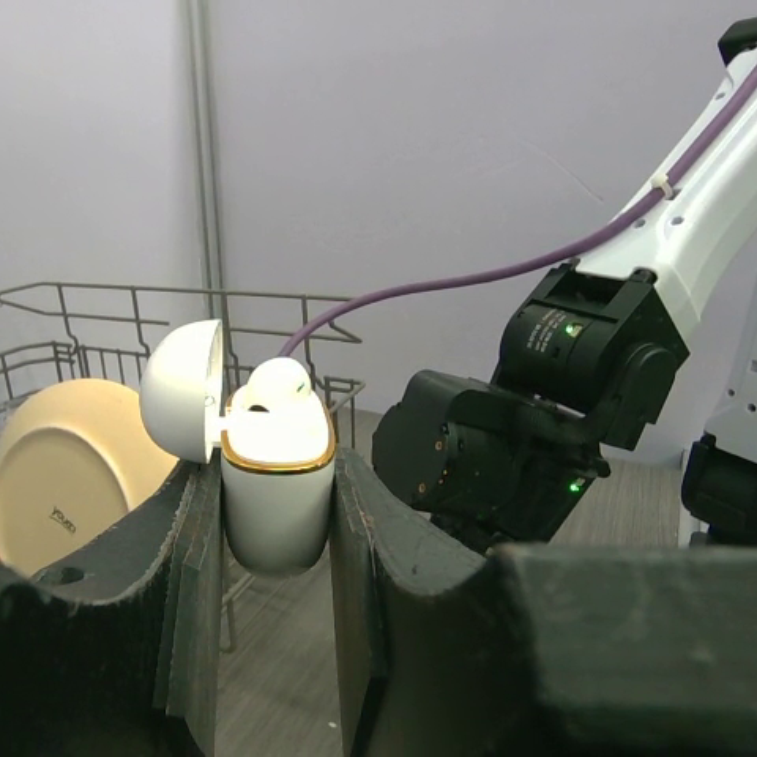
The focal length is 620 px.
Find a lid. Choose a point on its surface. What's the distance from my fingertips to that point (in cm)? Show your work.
Where the fingertips would meet: pixel (277, 458), depth ≈ 14.9 cm
Lid: pixel (183, 377), depth ≈ 11.7 cm
Forward = object depth - fingertip depth = 11.7 - 14.9 = -3.2 cm
Right of the fingertips ≈ -1.7 cm
Down from the fingertips ≈ -1.9 cm
Straight-line distance = √(forward² + right² + down²) = √((-3.2)² + (-1.7)² + (-1.9)²) = 4.1 cm
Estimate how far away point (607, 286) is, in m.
0.321
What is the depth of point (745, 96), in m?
0.332
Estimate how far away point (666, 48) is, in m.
0.658
